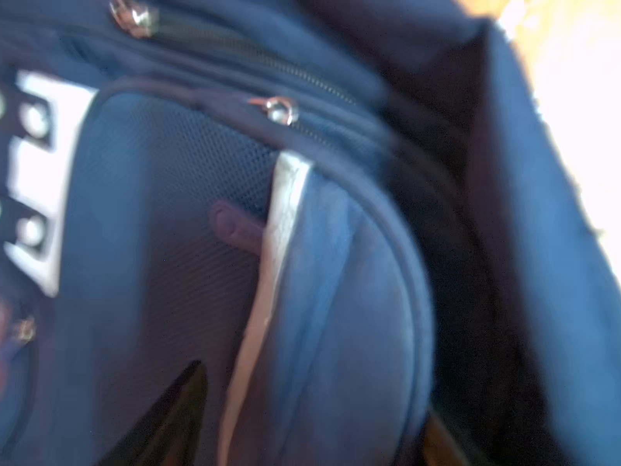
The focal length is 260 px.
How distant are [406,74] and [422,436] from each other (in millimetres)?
88

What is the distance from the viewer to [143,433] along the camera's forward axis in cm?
6.2

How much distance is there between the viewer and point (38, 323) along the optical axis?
0.463 feet

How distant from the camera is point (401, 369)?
6.4cm

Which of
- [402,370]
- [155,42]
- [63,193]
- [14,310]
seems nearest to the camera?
[402,370]

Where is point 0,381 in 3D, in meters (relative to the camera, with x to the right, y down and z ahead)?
(-0.196, 0.088, 0.155)

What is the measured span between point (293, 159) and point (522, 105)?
5.2 centimetres

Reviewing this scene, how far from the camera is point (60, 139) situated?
0.363 ft

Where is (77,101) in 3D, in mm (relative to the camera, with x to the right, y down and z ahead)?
(-100, -53, 104)

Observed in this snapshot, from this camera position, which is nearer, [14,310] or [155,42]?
[155,42]

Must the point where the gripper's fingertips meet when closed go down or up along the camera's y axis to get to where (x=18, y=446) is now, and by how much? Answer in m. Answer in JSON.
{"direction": "down", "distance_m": 0.077}

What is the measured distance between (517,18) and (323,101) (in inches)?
3.76

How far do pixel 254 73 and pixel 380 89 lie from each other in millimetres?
38

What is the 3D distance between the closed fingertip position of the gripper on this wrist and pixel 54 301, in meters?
0.135

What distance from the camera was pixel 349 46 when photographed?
0.073 m

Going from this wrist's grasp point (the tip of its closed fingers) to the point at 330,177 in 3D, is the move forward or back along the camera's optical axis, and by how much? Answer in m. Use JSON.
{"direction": "back", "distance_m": 0.031}

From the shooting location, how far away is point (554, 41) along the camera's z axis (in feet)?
0.345

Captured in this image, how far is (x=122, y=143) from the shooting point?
3.72 inches

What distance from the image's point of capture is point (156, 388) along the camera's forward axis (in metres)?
0.106

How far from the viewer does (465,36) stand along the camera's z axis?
6.0cm

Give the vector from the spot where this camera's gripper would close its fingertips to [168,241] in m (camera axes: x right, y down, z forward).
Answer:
(-0.046, -0.045, 0.000)

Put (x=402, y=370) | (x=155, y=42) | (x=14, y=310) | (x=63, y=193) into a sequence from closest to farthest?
(x=402, y=370), (x=155, y=42), (x=63, y=193), (x=14, y=310)

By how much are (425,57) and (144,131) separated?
0.092 metres

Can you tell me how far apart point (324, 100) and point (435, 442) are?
0.086 metres

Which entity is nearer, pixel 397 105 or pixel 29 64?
pixel 397 105

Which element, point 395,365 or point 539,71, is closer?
point 395,365

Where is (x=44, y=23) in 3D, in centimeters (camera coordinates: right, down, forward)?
(-11.3, -8.3, 10.0)
